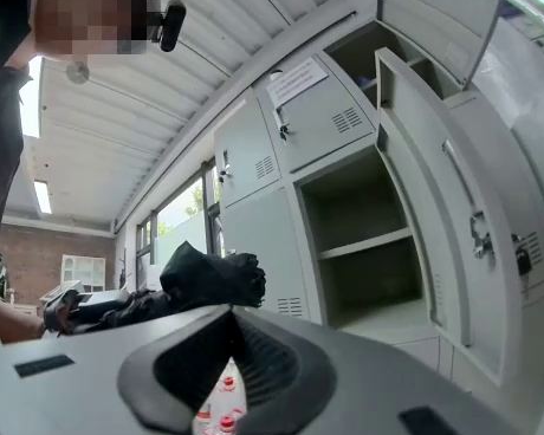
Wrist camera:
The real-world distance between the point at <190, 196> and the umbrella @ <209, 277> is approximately 246.0 cm.
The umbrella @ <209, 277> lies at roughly 21.6 cm from the camera.
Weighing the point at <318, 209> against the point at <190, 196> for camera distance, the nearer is the point at <318, 209>.
